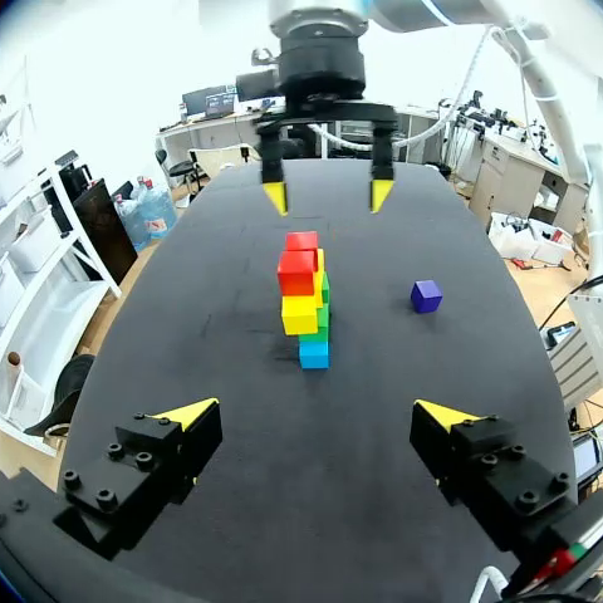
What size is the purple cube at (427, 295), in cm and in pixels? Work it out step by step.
Physical span: about 4.2 cm
Edge pixels: (427, 280), (427, 312)
Span in the image = 312 - 280 = 32 px
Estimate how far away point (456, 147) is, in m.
1.972
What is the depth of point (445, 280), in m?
0.376
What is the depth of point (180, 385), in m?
0.278
